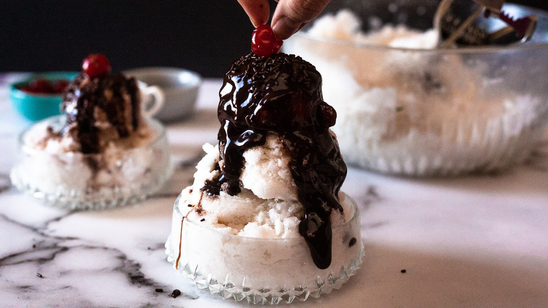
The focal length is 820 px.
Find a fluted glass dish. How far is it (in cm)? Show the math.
Location: (262, 260)
Endpoints: (169, 258), (361, 261)
Size in pixels = sqrt((361 - 169)^2 + (261 - 258)^2) = 192 px
Real size ≈ 10.4 cm
Depth = focal length * real size / size in pixels = 820 * 10.4 / 192 = 44.4 cm
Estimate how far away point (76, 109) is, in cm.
55.7
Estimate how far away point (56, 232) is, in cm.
52.7
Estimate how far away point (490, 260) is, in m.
0.501
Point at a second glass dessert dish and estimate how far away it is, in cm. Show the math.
Location: (96, 146)
Endpoints: (19, 189), (160, 105)
Size in pixels = sqrt((160 - 19)^2 + (189 - 105)^2) = 164 px
Real size ≈ 11.3 cm
Depth = focal length * real size / size in pixels = 820 * 11.3 / 164 = 56.5 cm
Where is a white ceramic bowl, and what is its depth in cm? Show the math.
Location: (171, 89)
Endpoints: (142, 67), (194, 108)
Size in pixels = sqrt((194 - 142)^2 + (108 - 67)^2) = 66 px
Real size ≈ 6.0 cm
Depth = focal length * real size / size in pixels = 820 * 6.0 / 66 = 74.5 cm
